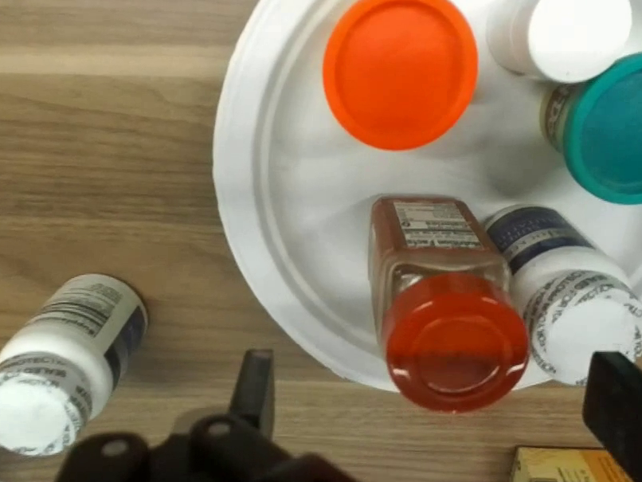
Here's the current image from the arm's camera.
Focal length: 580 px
In screen terms, is the plate seen at (299,178) up or down from the red cap seen at (456,335)? -> Up.
If the robot picked up the plate seen at (299,178), which horizontal direction would it need to carry it to reach the red cap seen at (456,335)? -> Right.
Is the measured width of the red cap seen at (456,335) below 1.8cm? -> No.
If the robot picked up the red cap seen at (456,335) and set it down at the plate seen at (299,178), would the object move farther from the camera or closer to the camera? -> Farther.
